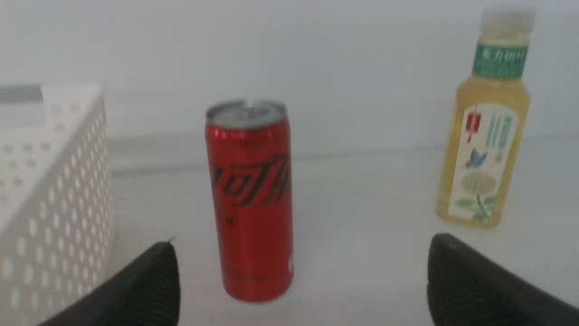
Operator: If every pixel's y is replaced by the image height minus y, which side of the dustbin near (50, 199) does the can near (251, 213) land on, right or left?
Robot: Right.
Operator: Is this statement false or true: the dustbin near (50, 199) is not to the left of the can near (251, 213)?
Robot: False.
